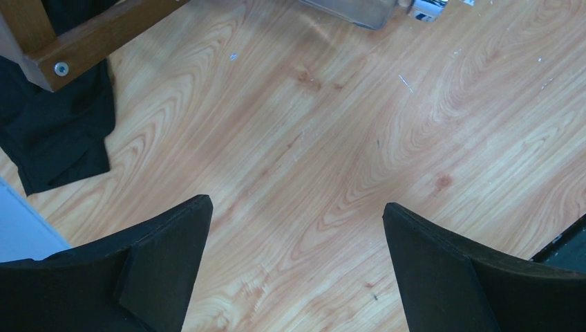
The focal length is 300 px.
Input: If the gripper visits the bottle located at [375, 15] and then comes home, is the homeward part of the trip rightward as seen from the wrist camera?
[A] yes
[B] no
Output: B
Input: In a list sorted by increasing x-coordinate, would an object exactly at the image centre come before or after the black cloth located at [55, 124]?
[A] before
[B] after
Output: B
